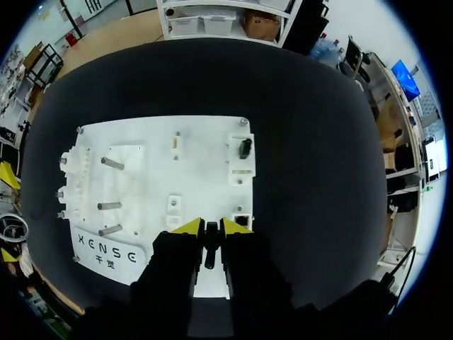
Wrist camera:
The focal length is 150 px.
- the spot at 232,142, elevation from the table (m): 0.027
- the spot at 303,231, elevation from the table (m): 0.000
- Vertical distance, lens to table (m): 0.183
